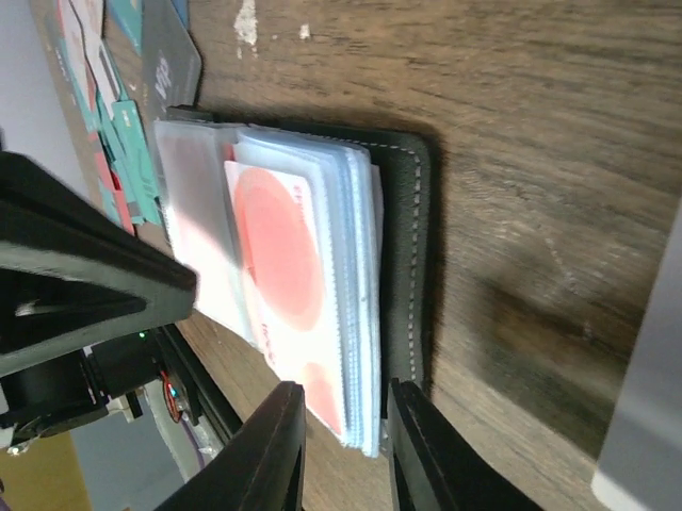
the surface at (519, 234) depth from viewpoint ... 7.8 centimeters
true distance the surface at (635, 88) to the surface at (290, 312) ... 10.6 centimeters
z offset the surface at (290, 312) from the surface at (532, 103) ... 6.8 centimeters
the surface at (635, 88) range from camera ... 5.6 centimeters
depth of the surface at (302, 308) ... 12.7 centimeters
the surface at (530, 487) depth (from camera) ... 9.6 centimeters
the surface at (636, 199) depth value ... 6.0 centimeters
